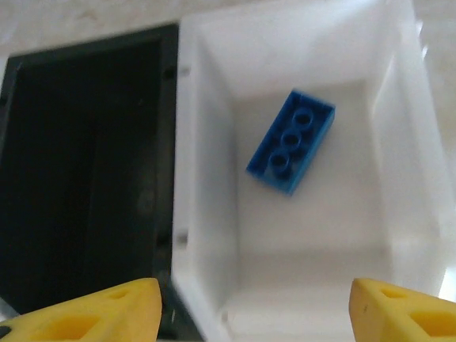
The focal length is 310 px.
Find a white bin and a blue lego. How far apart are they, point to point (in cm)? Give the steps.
White bin: pixel (266, 260), depth ≈ 20.8 cm
Blue lego: pixel (280, 161), depth ≈ 20.5 cm
Difference across the image ≈ 6.6 cm
Depth difference = 20.8 - 20.5 = 0.3 cm
Total distance = √(difference across the image² + depth difference²) = √(6.6² + 0.3²) = 6.6 cm
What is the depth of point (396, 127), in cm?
16.3
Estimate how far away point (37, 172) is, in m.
0.201
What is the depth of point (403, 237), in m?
0.169
